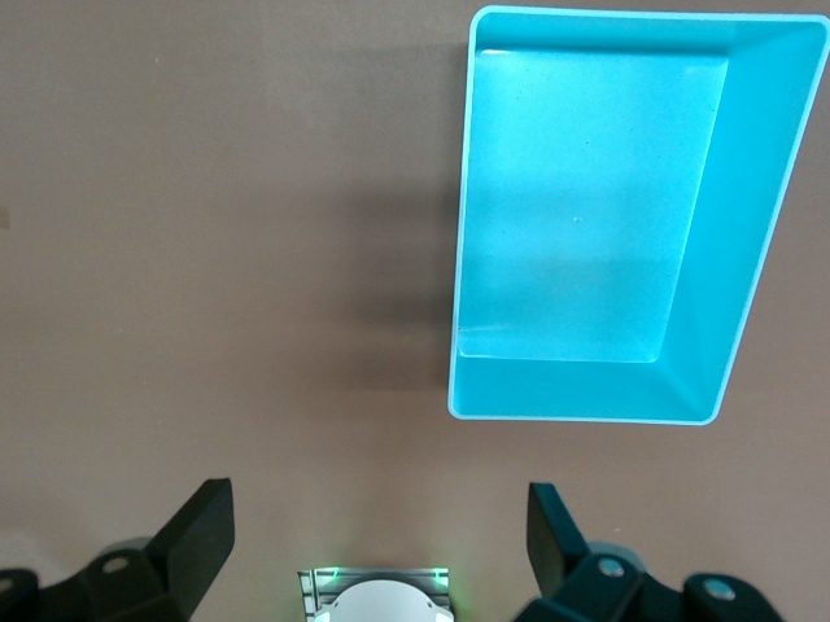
fingers -> the blue box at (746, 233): lateral, vertical, depth?
A: right by 28.0 cm, up by 9.6 cm, forward by 25.1 cm
B: left by 28.0 cm, up by 9.6 cm, forward by 25.1 cm
C: left by 28.0 cm, down by 9.6 cm, forward by 25.1 cm
D: right by 28.0 cm, down by 9.6 cm, forward by 25.1 cm
A
